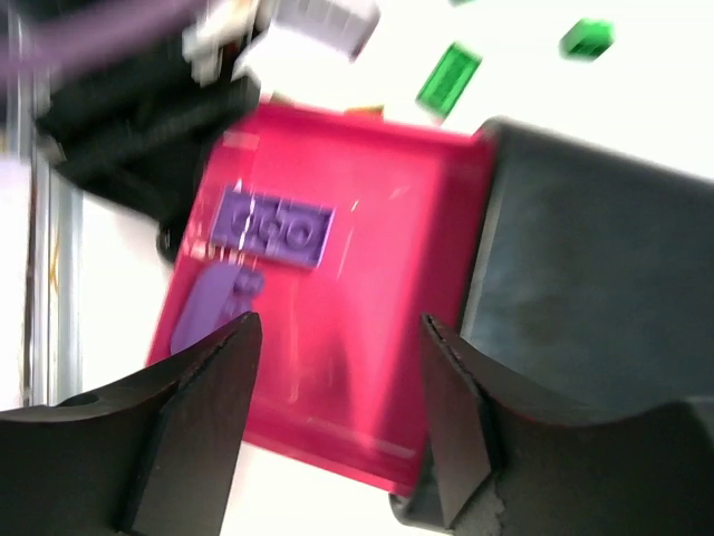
Query: If this photo were rotated 90 degrees clockwise, would the green lego at (x=444, y=86) be above or below the purple lego at (x=273, y=228)?
Result: Below.
Query: Turn the photo upside down with a half-turn. Is the purple lego at (x=273, y=228) then to the left or right of the green lego at (x=444, y=86)?
Result: Right.
Query: If you crop this photo a little at a time from the top edge, which of the purple lego at (x=273, y=228) or the green lego at (x=444, y=86) gets cut off first?
Result: The green lego.
